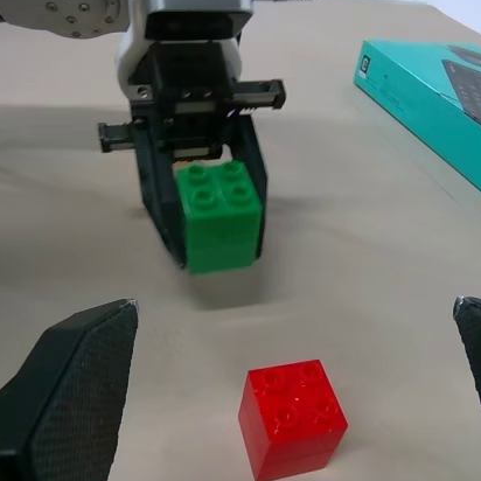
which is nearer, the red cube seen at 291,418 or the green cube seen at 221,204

red cube

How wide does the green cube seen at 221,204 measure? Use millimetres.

32

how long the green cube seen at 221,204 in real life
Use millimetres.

46

